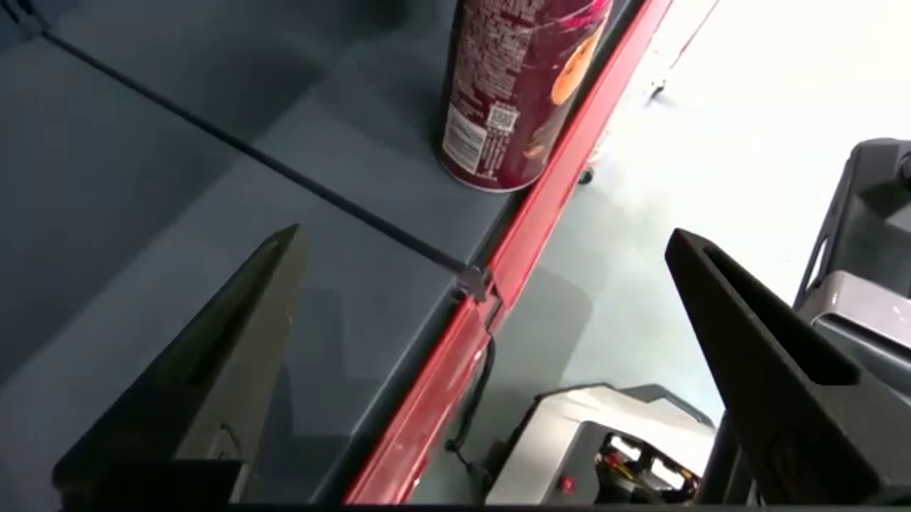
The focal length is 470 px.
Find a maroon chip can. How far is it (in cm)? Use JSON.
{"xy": [523, 49], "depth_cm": 18.0}
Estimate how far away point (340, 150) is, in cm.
26.6
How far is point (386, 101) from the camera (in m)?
0.285
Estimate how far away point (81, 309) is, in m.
0.212
